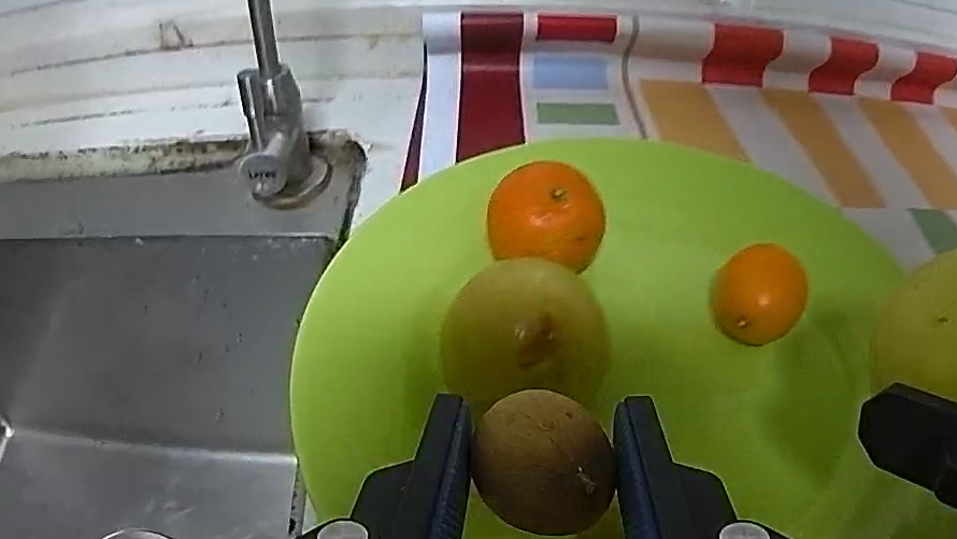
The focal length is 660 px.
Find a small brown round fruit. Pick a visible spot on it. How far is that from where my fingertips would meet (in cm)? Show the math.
Where the fingertips would meet: pixel (540, 419), depth ≈ 13.1 cm
Small brown round fruit: pixel (545, 477), depth ≈ 10.5 cm
Ahead = object depth − fingertip depth = 10.5 − 13.1 = -2.6 cm
Right of the fingertips ≈ 0.1 cm
Down from the fingertips ≈ 0.3 cm
Distance = √(ahead² + right² + down²) = √((-2.6)² + 0.1² + 0.3²) = 2.6 cm
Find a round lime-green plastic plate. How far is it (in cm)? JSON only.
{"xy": [767, 486], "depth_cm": 18.1}
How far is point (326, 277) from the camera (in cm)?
21.1
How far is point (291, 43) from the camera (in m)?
0.34
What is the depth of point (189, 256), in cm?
27.0
